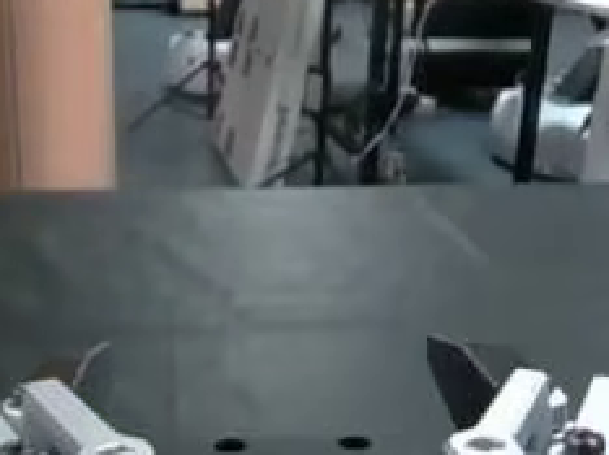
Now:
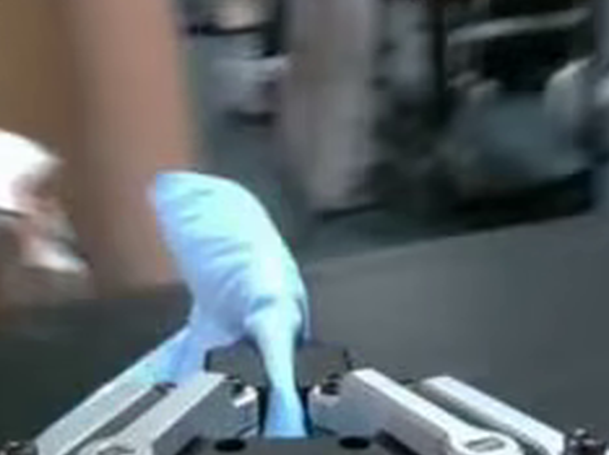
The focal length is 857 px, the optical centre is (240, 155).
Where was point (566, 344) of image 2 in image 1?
[430, 294]
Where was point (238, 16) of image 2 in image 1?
out of view
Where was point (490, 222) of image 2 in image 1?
hidden
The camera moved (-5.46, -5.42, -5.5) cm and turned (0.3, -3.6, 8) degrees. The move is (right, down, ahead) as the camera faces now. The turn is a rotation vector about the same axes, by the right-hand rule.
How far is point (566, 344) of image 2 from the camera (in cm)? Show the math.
In image 1: (430, 294)
Lens distortion: small
Corrected for the turn = (430, 294) rotated by (-0.3, 3.6, -8) degrees = (506, 269)
Shift in y = 269 - 344 = -75 px
Pixels from centre = 269 - 155 = 114 px
Depth = (focal length * move down - pixels from centre * move ahead) / shift = (857 * (-5.42) - 114 * (-5.5)) / (-75) = (-4644.94 - (-627)) / (-75) = -4017.94 / (-75) = 53.6 cm
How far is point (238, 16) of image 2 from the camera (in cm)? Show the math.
In image 1: out of view, so can't triangulate
Depth by eye ≈ 591.5 cm
